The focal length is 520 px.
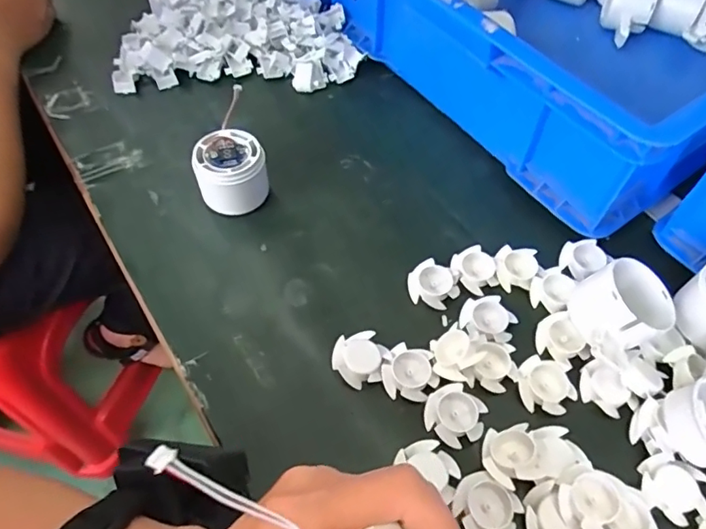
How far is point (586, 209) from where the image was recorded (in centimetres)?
43.0

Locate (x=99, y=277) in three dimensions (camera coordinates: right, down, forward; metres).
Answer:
(-0.326, 0.016, 0.673)

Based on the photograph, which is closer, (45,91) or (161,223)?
(161,223)

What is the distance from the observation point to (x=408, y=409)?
35.9cm

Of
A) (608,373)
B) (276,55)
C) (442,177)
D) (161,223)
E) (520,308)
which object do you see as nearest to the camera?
(608,373)

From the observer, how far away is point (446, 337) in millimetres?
378

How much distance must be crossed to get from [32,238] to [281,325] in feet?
1.286

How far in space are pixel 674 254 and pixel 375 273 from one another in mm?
251

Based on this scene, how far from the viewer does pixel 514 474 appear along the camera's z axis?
319mm

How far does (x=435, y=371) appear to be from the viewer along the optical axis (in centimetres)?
36.6

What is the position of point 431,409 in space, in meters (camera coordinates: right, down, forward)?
(0.054, 0.100, 0.356)

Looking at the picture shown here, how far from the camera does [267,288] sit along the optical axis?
1.334ft

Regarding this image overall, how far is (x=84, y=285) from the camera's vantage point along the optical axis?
686 millimetres

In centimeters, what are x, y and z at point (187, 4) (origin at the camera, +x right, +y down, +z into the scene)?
(-18.4, -29.0, 57.7)

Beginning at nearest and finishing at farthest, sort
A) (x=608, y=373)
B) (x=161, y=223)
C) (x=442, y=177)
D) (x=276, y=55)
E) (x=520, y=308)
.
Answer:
1. (x=608, y=373)
2. (x=520, y=308)
3. (x=161, y=223)
4. (x=442, y=177)
5. (x=276, y=55)

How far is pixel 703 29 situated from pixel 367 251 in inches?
18.96

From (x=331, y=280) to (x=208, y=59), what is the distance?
0.298m

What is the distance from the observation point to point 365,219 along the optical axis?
468 mm

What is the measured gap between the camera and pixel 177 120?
525mm

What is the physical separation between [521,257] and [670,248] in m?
0.128

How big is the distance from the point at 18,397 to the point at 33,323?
0.147m

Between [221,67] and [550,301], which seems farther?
[221,67]

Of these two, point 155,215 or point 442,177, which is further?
point 442,177
